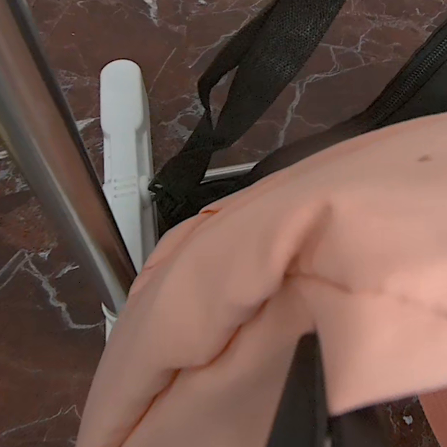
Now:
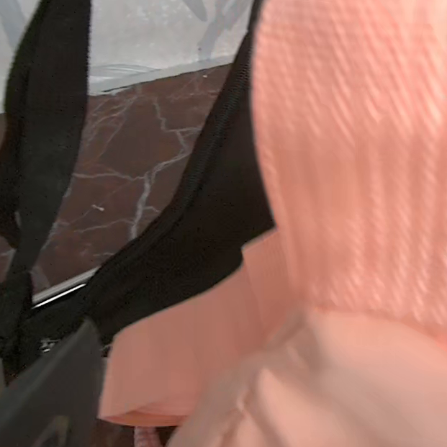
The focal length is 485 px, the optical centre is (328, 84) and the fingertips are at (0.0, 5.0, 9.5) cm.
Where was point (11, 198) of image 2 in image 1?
[228, 71]
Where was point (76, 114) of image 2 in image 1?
[334, 4]
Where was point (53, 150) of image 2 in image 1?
[295, 34]
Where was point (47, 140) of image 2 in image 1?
[293, 22]
